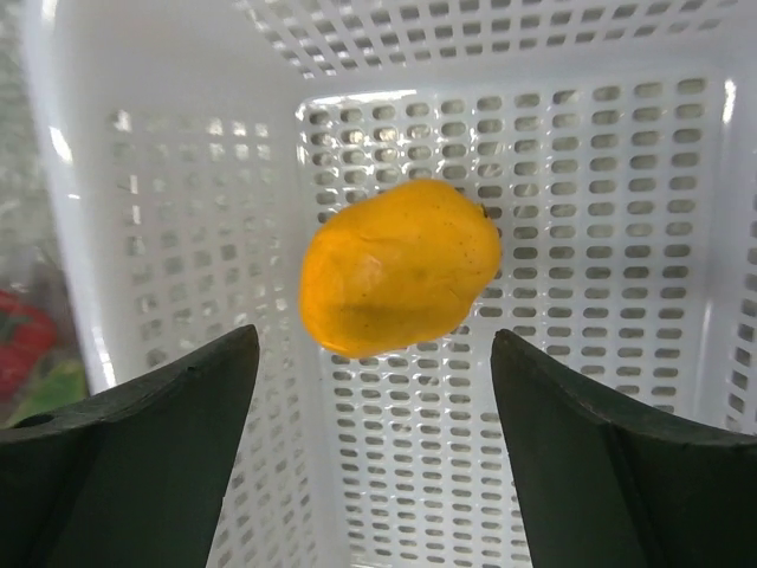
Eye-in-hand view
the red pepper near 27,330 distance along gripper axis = 7.7 centimeters.
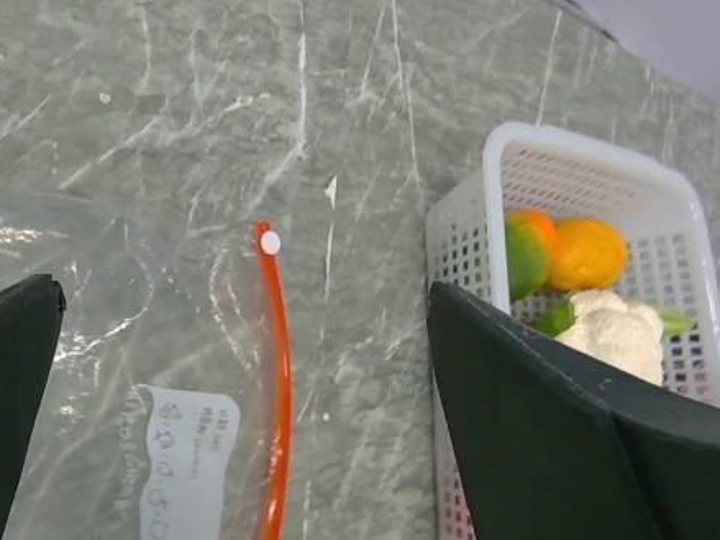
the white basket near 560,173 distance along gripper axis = 26.3 centimeters.
